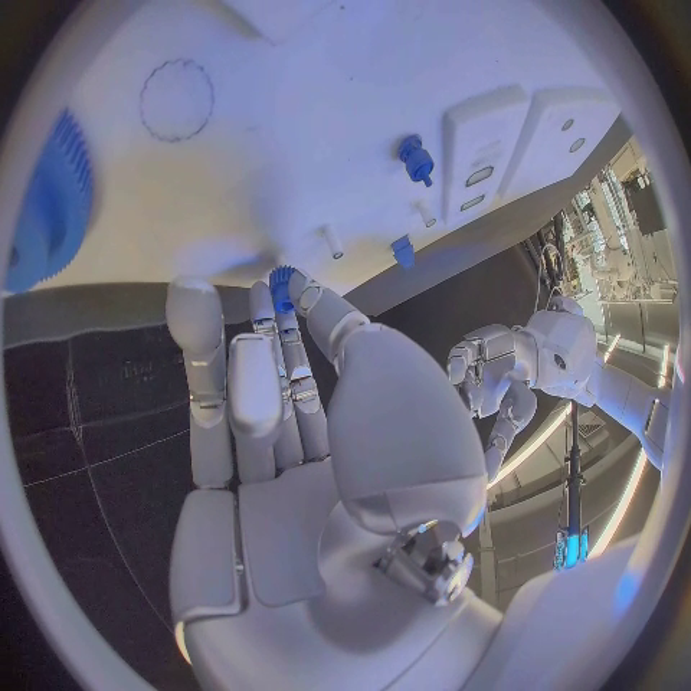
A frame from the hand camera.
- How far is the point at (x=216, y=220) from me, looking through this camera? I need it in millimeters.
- 76 mm.
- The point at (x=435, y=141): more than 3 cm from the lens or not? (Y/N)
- Y.
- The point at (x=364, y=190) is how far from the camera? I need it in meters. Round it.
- 0.10 m.
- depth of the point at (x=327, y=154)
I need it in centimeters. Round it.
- 7 cm.
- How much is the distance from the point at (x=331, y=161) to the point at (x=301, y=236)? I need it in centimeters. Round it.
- 5 cm.
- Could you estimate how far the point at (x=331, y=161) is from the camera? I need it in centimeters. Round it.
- 8 cm.
